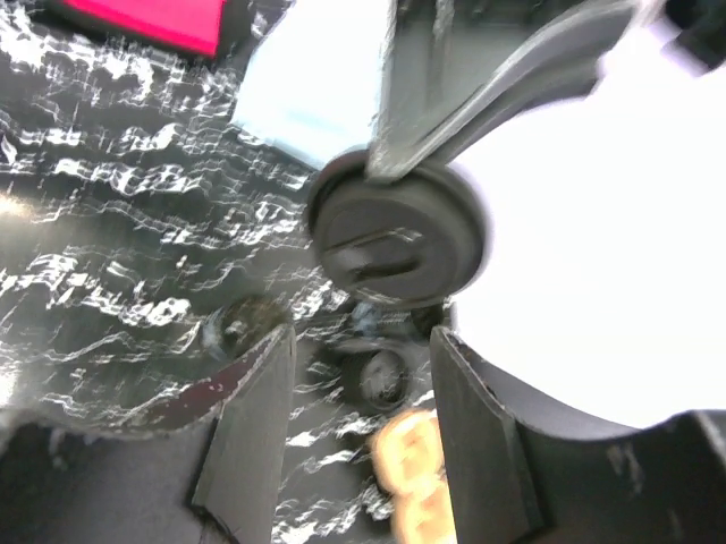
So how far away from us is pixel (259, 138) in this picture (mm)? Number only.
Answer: 642
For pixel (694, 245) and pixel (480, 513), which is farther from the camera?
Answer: pixel (694, 245)
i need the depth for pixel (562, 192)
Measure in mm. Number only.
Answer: 692
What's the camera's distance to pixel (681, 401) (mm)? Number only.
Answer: 556
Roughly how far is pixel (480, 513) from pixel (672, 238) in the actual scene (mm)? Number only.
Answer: 620
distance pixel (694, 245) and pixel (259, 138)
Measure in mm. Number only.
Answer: 597
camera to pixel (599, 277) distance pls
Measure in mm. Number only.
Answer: 643
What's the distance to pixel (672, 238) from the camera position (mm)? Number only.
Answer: 570
